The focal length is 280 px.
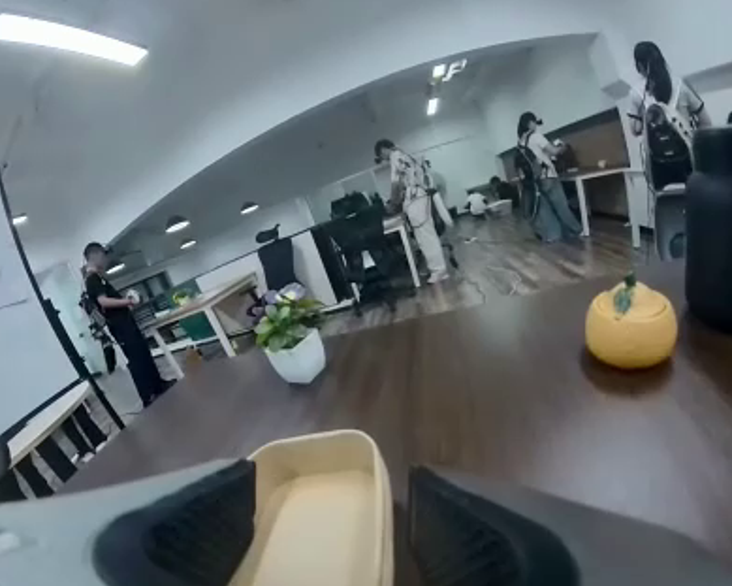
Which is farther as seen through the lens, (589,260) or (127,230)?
(127,230)

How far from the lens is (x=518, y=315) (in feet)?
1.339

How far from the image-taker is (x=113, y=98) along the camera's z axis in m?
2.493

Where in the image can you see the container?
(307, 577)

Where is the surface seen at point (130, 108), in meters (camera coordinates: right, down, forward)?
(-2.867, -2.464, 2.615)

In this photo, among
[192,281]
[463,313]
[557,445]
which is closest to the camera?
[557,445]

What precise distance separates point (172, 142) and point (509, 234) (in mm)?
4773

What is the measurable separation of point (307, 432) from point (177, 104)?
12.972 feet

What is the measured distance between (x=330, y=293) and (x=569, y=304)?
285.2cm

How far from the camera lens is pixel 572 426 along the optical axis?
0.662 feet

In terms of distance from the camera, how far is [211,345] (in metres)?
3.631

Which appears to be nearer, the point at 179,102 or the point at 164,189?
the point at 179,102

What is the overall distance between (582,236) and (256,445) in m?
4.063

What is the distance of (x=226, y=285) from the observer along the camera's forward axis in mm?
2890

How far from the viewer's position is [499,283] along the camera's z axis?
253.2 cm

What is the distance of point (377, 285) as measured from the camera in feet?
10.003

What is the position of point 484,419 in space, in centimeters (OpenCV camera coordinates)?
(11.6, 11.8, 24.8)

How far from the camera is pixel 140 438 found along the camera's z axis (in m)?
0.384
